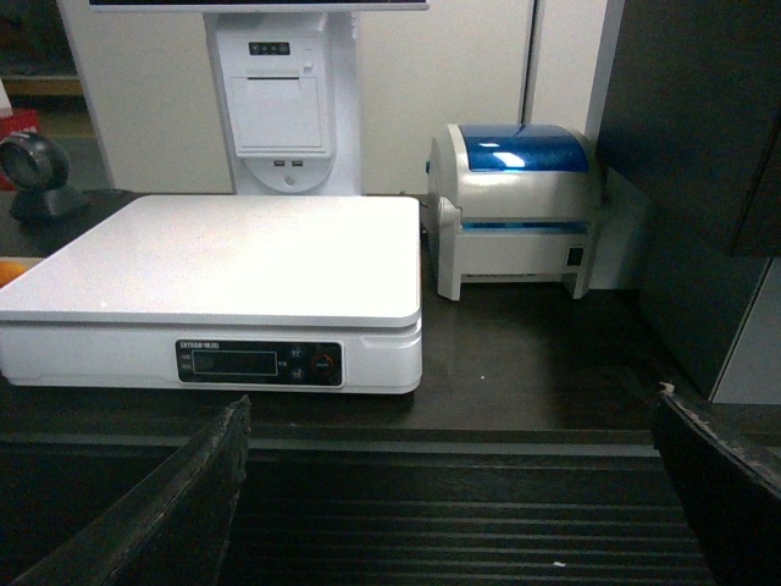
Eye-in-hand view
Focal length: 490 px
> How much approach distance remains between the fingertips and the scale? Answer in inches.
9.4
> How much lateral travel brings the tool tip in line with the scale? Answer in inches.
left 4.6
